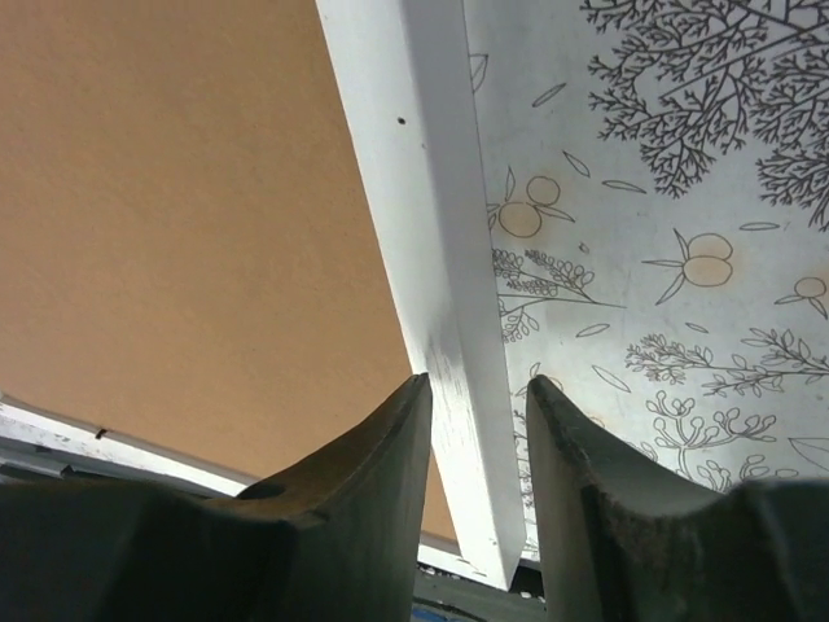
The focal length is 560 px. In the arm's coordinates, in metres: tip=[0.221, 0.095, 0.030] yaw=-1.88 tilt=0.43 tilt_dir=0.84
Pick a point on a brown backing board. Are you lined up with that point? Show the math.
Brown backing board: pixel (157, 285)
Where the gripper would land: (492, 360)
Error right in the picture ≈ -0.123 m
Error up in the picture ≈ -0.005 m, ignoring height (the point only appears above the landing spot because of the viewpoint)
Picture right, in the arm's axes = (cos(yaw), sin(yaw)) = (cos(-1.88), sin(-1.88)) = (-0.304, -0.953)
Picture up, in the arm's axes = (-sin(yaw), cos(yaw)) = (0.953, -0.304)
Move = error right · picture right + error up · picture up = -0.123 · (-0.304, -0.953) + (-0.005) · (0.953, -0.304) = (0.033, 0.119) m
Target = tip + move = (0.221, 0.095) + (0.033, 0.119) = (0.254, 0.214) m
Distance to move = √(0.033² + 0.119²) = 0.123 m
Lined up (within 0.02 m)? 0.123 ≥ 0.02, so no
